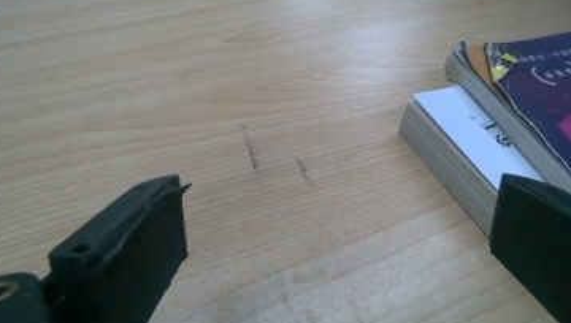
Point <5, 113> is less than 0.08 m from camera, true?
no
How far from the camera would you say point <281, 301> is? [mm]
126 mm
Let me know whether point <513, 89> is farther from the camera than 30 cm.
no
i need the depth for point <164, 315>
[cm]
12.4 cm
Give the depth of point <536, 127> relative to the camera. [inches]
5.3 in
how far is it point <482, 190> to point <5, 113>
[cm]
24.0 cm
